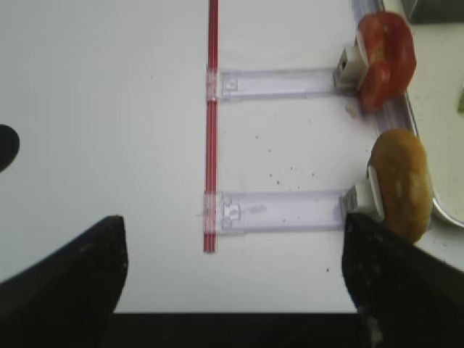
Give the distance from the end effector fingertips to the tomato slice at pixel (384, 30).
28.0 cm

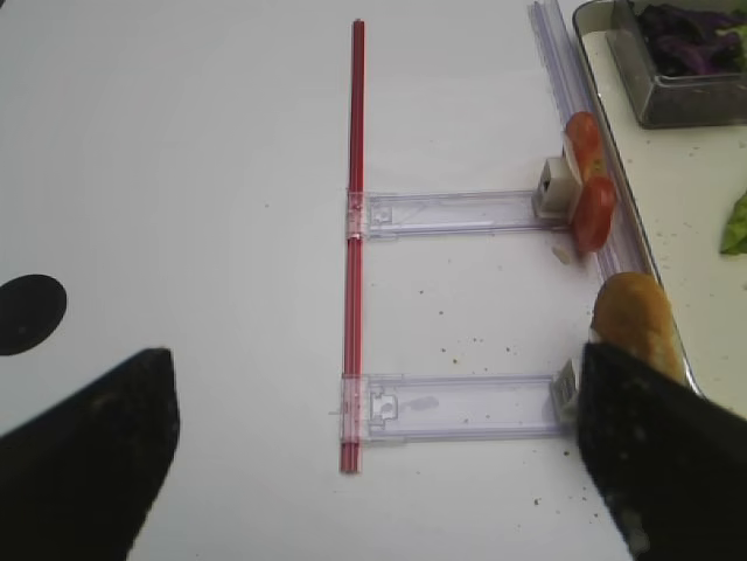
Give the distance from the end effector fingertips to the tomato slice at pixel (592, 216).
26.2 cm

